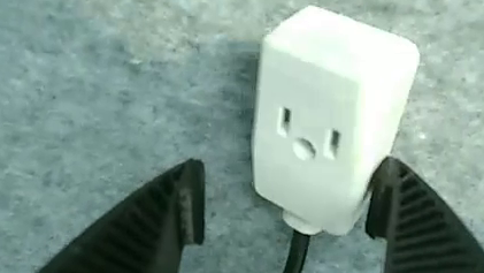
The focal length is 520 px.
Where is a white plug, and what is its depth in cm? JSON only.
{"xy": [335, 77], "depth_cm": 10.1}
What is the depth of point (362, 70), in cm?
9.9
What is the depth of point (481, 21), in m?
0.128
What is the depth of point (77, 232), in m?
0.157
